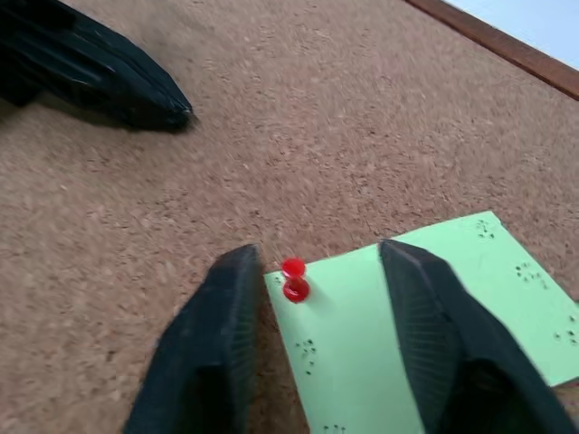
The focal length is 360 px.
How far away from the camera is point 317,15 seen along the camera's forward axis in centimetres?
20.9

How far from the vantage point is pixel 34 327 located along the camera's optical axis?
9.6 cm

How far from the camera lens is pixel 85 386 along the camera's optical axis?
87 millimetres

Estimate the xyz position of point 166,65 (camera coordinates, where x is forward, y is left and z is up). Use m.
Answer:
(0.176, 0.059, 0.076)

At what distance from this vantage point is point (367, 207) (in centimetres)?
12.1

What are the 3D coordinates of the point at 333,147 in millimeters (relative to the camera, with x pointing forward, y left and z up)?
(139, -19, 27)

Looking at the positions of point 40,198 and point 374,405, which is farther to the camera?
point 40,198

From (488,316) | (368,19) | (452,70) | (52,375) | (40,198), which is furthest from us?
(368,19)

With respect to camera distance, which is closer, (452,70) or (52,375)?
(52,375)

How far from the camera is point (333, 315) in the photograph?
0.319ft

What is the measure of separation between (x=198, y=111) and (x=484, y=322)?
0.436 feet

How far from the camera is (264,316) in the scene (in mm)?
97

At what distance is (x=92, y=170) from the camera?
132 millimetres

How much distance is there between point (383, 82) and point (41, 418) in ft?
0.568

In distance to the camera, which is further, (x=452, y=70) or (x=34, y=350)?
(x=452, y=70)

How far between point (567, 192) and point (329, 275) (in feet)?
0.307

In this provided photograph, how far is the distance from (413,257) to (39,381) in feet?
0.319

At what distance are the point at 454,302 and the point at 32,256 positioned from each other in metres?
0.120

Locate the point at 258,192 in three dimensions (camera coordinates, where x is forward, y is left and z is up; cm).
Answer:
(12.5, 0.9, 0.9)

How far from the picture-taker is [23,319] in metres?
0.097

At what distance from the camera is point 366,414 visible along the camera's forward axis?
0.082 m

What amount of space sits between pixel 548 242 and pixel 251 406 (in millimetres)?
103

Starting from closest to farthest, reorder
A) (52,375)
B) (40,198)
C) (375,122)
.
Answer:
1. (52,375)
2. (40,198)
3. (375,122)
